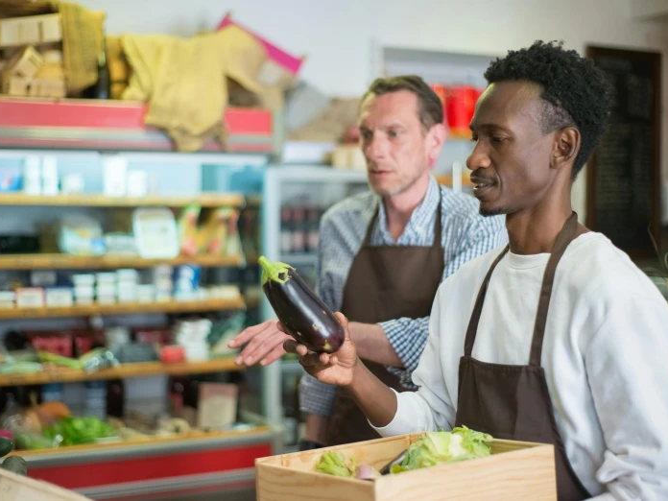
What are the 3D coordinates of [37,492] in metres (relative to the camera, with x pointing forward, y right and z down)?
(1.34, -0.48, 0.39)

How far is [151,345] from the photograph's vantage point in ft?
14.9

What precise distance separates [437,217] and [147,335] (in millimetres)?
2407

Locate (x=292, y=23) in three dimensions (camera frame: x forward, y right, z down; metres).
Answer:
(5.52, -0.28, -1.51)

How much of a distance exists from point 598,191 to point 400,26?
209cm

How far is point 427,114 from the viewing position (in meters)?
2.85

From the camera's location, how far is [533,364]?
1597mm

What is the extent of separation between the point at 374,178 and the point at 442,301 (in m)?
0.88

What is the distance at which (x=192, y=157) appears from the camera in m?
4.51

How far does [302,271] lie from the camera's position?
5.16 metres

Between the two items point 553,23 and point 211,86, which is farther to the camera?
point 553,23

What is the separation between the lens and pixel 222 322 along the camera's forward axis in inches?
187

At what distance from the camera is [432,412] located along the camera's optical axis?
6.26 ft

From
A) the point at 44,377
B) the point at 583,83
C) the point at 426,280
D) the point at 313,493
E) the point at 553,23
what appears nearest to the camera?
the point at 313,493

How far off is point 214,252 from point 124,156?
721mm

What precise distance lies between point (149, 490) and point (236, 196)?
1.63m

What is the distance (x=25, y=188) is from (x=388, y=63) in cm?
292

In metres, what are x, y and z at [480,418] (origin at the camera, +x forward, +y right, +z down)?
(1.69, 0.30, 0.34)

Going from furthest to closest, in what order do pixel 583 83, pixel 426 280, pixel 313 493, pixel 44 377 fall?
pixel 44 377, pixel 426 280, pixel 583 83, pixel 313 493

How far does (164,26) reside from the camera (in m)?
5.11

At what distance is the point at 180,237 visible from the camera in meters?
4.59

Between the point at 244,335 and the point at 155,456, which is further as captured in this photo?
the point at 155,456

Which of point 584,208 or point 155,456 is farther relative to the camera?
point 584,208
